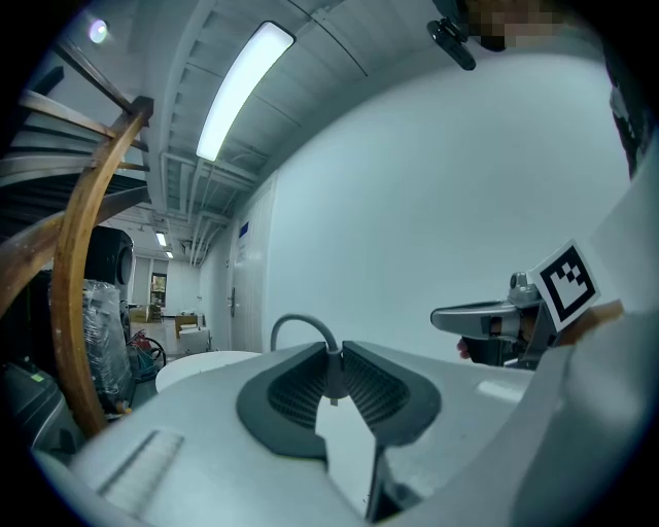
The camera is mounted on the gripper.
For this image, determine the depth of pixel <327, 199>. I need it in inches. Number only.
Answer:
27.7
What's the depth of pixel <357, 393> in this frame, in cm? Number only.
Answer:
8.0
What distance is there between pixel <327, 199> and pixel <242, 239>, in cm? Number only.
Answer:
122.1
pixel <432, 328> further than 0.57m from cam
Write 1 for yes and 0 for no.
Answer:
0
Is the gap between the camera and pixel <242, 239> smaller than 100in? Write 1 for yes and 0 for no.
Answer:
1
